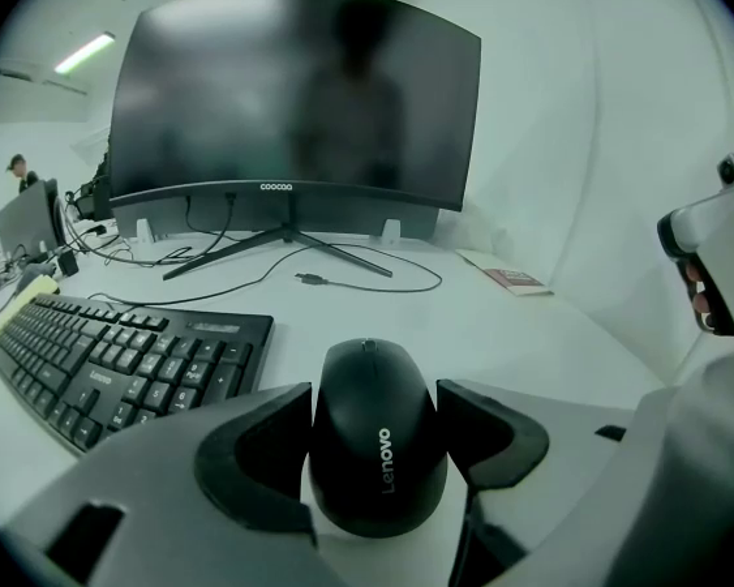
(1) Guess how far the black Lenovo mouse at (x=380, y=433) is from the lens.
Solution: 0.085 meters
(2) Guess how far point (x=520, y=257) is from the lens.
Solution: 0.421 meters
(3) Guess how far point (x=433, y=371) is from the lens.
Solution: 0.155 meters
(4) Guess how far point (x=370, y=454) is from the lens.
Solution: 0.079 meters
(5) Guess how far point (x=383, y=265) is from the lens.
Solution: 0.319 meters
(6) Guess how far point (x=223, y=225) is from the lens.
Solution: 0.348 meters
